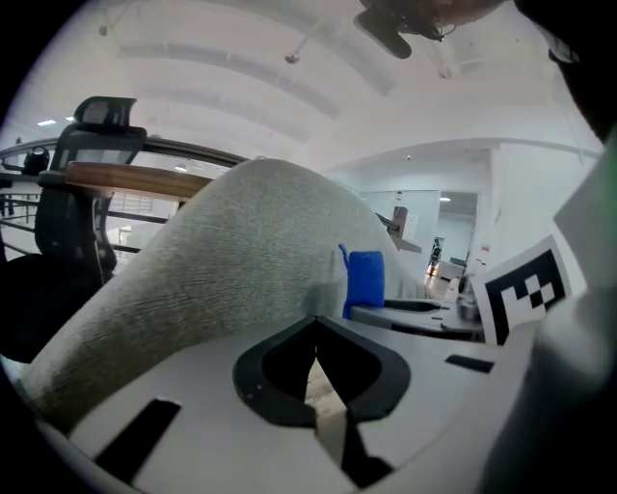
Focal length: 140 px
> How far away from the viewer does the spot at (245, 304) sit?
About 12 cm.
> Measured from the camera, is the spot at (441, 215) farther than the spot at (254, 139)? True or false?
True.
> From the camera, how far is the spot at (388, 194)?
About 372 cm.
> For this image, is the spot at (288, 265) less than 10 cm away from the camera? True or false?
False.
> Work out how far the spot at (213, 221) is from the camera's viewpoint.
About 10 cm.
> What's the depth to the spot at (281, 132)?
About 360 cm.
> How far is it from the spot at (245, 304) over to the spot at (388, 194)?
About 449 cm.
